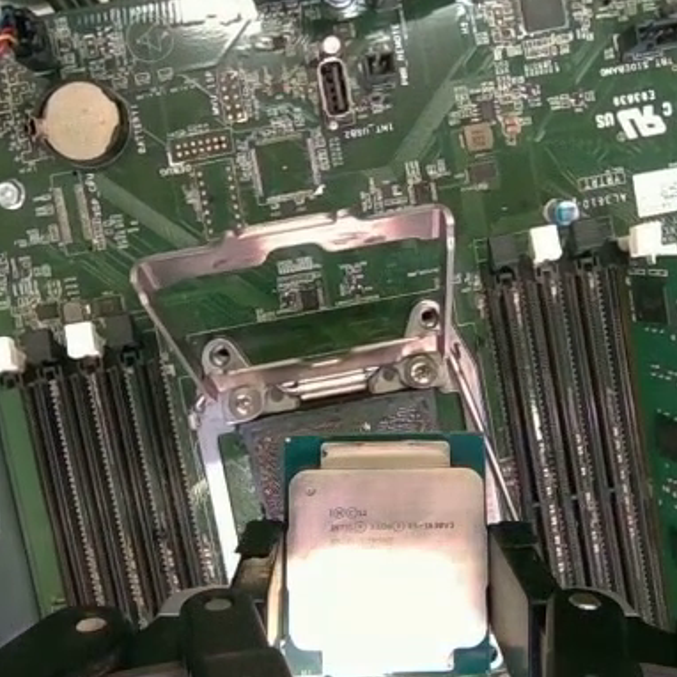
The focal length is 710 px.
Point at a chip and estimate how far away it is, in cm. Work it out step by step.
Pixel: (541, 4)
Endpoints: (522, 12), (564, 4)
Apparent size = √((564 − 522)² + (12 − 4)²) = 43 px
Actual size ≈ 1.1 cm
Distance = focal length × actual size / apparent size = 710 × 1.1 / 43 = 18.2 cm
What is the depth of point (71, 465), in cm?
18.7
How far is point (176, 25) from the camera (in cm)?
18.2
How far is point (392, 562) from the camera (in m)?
0.147
